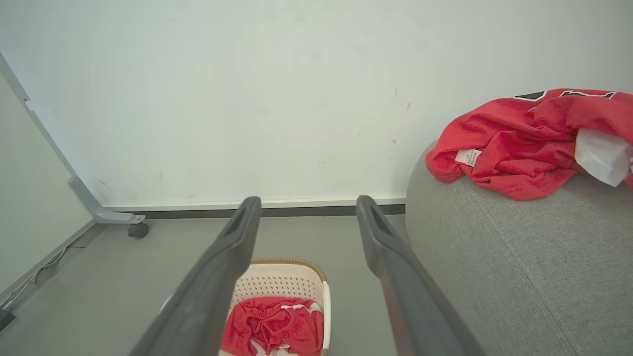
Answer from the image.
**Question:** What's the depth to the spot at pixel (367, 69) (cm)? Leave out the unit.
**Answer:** 54.9

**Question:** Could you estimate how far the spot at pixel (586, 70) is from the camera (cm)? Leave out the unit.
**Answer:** 48.4

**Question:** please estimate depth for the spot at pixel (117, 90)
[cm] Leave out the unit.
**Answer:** 65.4

